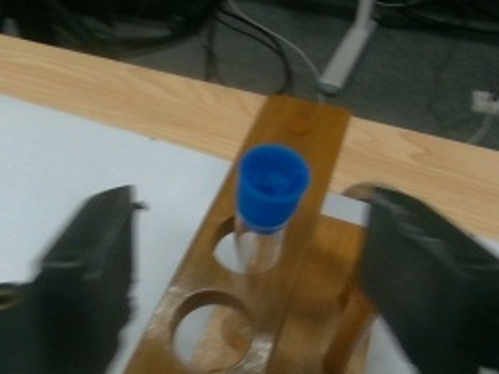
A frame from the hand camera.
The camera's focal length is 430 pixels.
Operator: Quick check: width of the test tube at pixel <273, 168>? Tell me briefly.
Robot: I'd put it at 1.3 centimetres.
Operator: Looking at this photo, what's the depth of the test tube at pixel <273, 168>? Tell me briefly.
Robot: About 10.2 centimetres.
